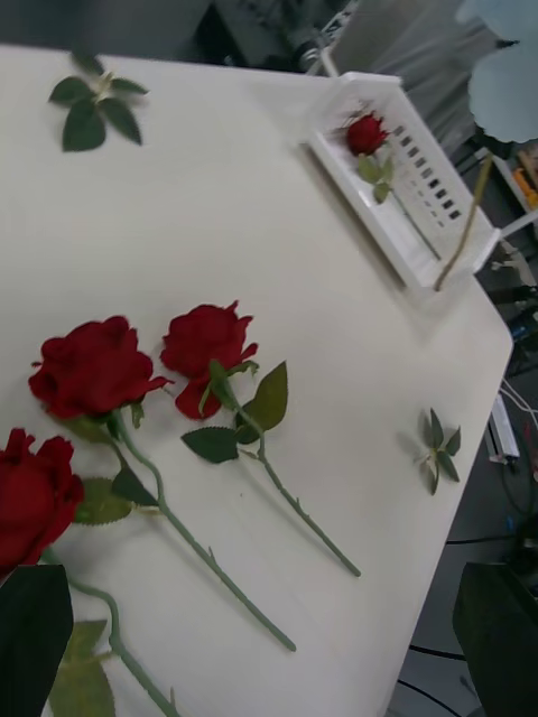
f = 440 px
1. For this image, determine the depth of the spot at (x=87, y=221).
roughly 40.6 cm
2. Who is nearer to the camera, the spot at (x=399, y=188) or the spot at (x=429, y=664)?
the spot at (x=399, y=188)
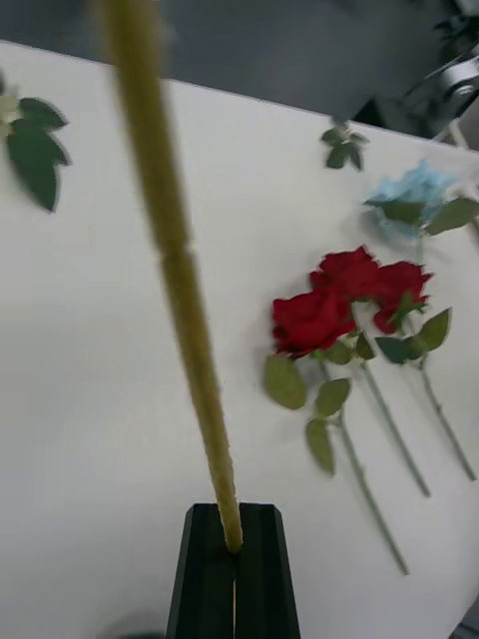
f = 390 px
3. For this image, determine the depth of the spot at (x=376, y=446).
roughly 45.3 cm
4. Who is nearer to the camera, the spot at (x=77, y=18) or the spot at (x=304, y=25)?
the spot at (x=77, y=18)
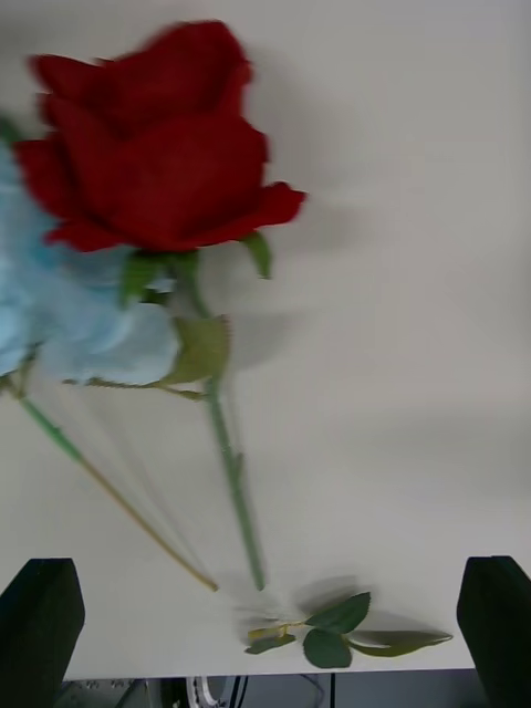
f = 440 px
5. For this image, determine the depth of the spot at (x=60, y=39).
roughly 15.4 cm
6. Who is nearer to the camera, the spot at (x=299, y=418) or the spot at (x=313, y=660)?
the spot at (x=299, y=418)
